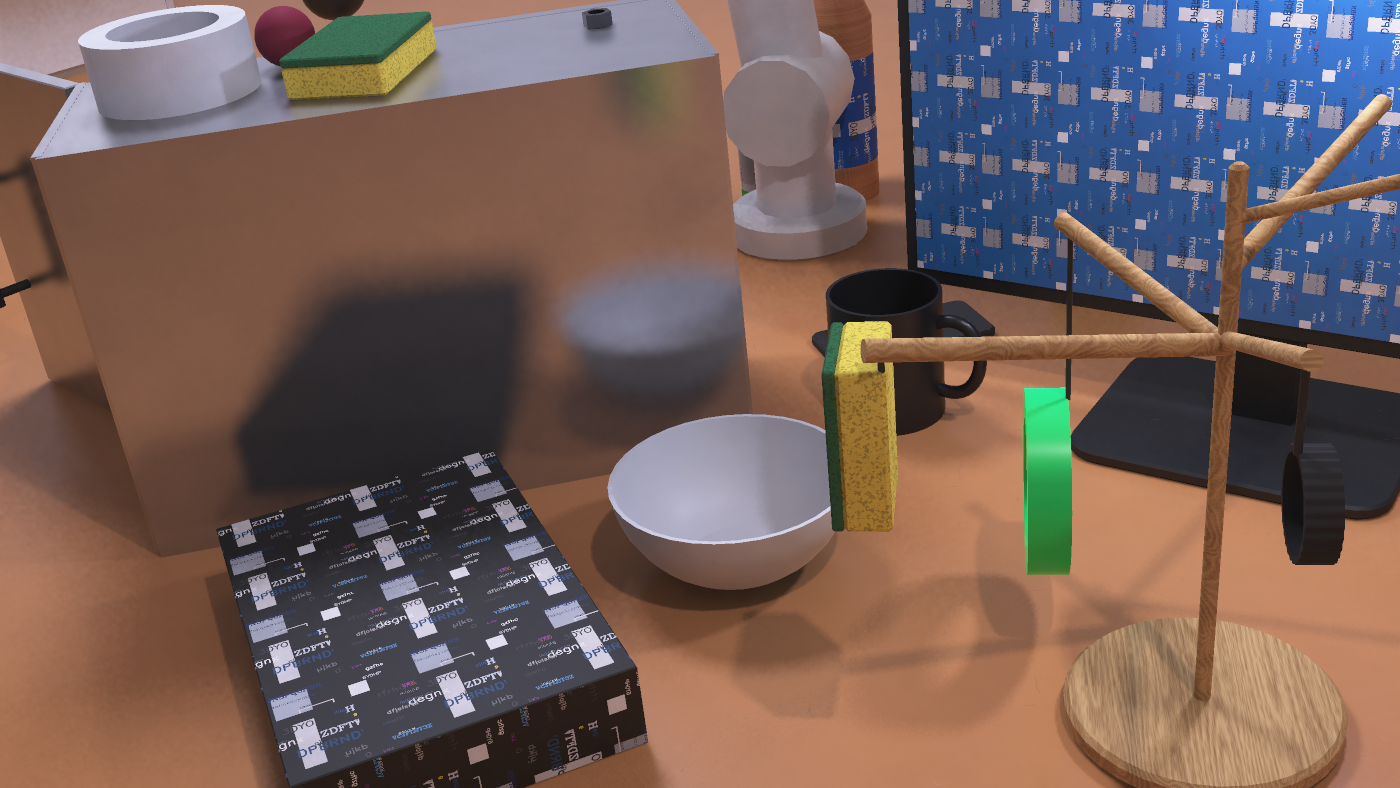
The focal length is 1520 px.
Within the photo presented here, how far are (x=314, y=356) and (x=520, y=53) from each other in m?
0.256

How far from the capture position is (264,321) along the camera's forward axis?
40.80 inches

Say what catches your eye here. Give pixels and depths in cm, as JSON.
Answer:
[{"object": "bowl", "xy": [727, 499], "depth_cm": 106.8}]

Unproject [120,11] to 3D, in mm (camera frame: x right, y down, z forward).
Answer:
(-922, -608, 2420)

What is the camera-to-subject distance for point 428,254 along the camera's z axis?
3.404ft

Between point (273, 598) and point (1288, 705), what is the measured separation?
0.596 m

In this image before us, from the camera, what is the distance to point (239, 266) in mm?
1016

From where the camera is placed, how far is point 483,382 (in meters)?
1.088

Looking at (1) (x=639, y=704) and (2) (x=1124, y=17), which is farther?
(2) (x=1124, y=17)

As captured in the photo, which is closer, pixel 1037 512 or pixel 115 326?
pixel 1037 512

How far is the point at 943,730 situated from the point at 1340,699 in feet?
0.702

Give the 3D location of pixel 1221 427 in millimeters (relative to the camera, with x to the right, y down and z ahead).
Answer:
(259, 17, 755)

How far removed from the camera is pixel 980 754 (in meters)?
0.835

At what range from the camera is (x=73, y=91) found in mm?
1099

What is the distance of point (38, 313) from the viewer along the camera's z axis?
1337 mm

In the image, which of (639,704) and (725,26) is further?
(725,26)

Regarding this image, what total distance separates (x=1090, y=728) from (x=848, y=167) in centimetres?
84.6

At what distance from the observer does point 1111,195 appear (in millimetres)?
1074
